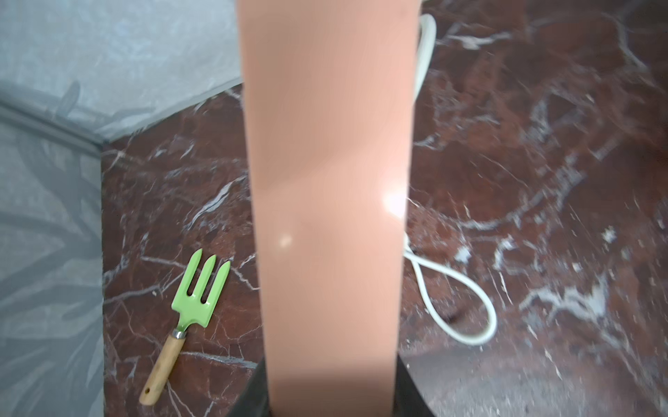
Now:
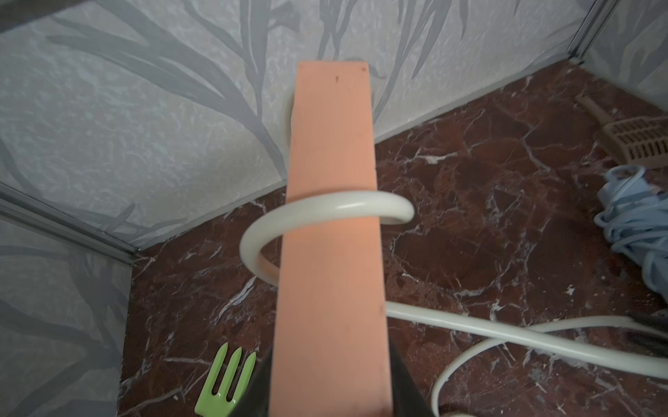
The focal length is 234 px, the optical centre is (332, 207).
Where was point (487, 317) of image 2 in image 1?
[492, 254]
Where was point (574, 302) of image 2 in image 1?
[609, 249]
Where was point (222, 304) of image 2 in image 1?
[196, 210]
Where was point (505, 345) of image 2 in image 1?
[505, 286]
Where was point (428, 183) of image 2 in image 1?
[458, 78]
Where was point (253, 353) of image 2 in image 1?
[227, 262]
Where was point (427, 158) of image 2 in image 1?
[464, 41]
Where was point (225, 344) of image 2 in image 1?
[200, 250]
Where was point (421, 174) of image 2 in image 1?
[451, 65]
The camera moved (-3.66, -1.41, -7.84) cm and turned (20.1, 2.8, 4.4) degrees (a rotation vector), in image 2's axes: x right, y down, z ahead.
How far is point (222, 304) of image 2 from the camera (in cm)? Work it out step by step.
Same point in image 1: (196, 210)
Lens distortion: small
Corrected for the turn = (196, 210) rotated by (-20.1, -2.8, -4.4) degrees = (172, 310)
Disparity in x = 172 - 222 = -50 px
Pixels from centre = 172 - 332 = -160 px
Depth = (focal length · move right - pixels from centre · move ahead) / disparity = (234 · (-3.66) - (-160) · (-7.84)) / (-50) = (-856.44 - 1254.4) / (-50) = -2110.84 / (-50) = 42.2 cm
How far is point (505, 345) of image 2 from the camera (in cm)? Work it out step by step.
Same point in image 1: (505, 286)
Lens distortion: small, but non-square pixels can throw off triangulation
Estimated depth ≈ 32.1 cm
